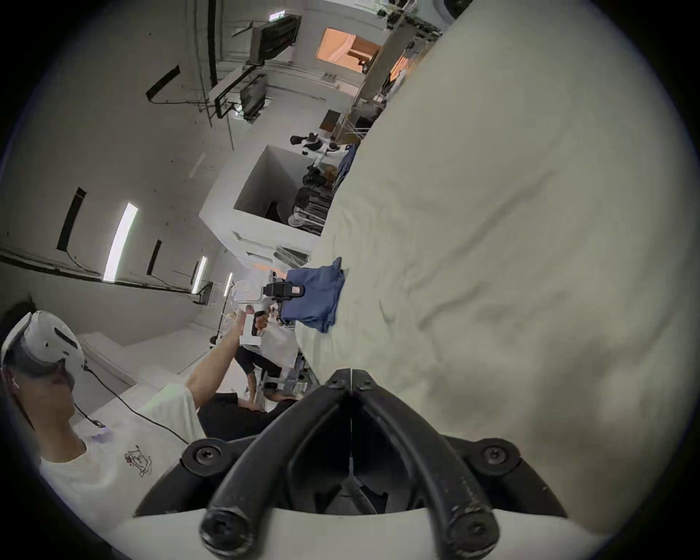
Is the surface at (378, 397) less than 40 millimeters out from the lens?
No
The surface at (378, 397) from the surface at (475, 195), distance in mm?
181 millimeters
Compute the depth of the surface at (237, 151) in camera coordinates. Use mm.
3900 millimeters
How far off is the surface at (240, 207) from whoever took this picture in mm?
4249 millimeters
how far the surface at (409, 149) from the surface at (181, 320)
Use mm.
9363 millimeters
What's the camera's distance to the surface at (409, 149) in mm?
332 millimeters
